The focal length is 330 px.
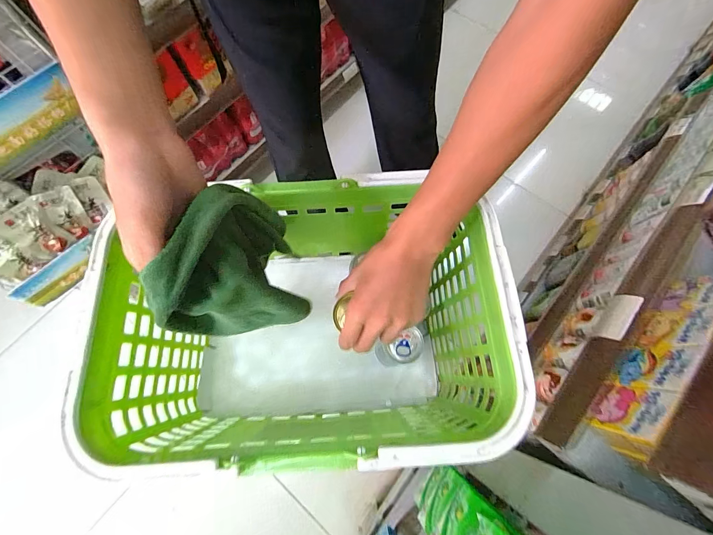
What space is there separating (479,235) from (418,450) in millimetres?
228

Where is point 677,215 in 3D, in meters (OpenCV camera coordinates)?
(0.421, -0.069, 0.442)

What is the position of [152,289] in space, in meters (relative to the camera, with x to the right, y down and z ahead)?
(-0.137, 0.015, 0.216)

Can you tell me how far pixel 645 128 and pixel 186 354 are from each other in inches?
57.09

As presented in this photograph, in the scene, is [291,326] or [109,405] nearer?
[109,405]

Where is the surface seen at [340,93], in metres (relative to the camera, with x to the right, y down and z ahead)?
(-0.063, -0.660, 1.233)

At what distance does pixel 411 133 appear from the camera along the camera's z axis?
0.72 m

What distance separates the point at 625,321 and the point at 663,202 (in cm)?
34.0

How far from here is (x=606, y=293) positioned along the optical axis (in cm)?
52.6

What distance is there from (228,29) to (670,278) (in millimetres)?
635

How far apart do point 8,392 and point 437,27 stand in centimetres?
163.7

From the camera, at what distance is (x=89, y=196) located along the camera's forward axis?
668mm

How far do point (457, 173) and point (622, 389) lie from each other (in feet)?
0.88

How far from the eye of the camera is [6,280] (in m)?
0.64

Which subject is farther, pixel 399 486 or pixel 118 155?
pixel 399 486

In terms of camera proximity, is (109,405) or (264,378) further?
(264,378)

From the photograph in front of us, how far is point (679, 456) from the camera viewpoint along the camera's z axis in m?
0.21

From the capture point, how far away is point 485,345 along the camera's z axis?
0.37 metres

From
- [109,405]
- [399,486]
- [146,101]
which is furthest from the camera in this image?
[399,486]

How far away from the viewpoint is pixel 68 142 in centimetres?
63.8

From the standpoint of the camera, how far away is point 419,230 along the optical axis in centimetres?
30.8

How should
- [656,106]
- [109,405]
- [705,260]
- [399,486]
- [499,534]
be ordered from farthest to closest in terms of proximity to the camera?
[656,106], [399,486], [705,260], [109,405], [499,534]

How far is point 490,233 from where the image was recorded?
358 mm
